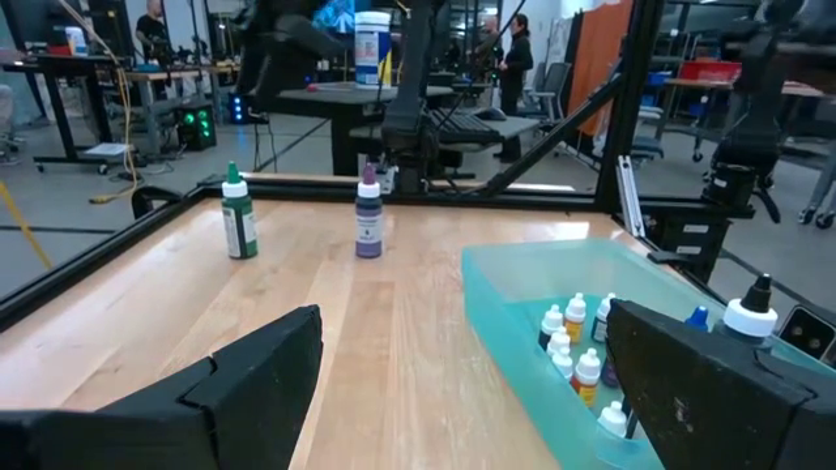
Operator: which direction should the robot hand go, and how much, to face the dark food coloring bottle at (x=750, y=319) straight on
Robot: Right: 0.215m, down: 0.094m.
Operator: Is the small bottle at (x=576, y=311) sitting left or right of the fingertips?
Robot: Right.
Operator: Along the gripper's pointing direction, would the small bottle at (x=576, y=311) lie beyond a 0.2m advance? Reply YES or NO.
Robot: YES.
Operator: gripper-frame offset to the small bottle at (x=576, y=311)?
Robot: Right: 0.133m, down: 0.142m, forward: 0.250m.
